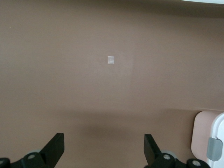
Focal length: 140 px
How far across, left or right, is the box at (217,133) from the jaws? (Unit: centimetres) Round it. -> The horizontal offset in the image from the tool tip to the box at (217,133) is 31 centimetres right.
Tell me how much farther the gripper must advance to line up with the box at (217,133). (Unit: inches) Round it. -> Measured along the approach axis, the fingertips are short of the box at (217,133) by 9 inches.
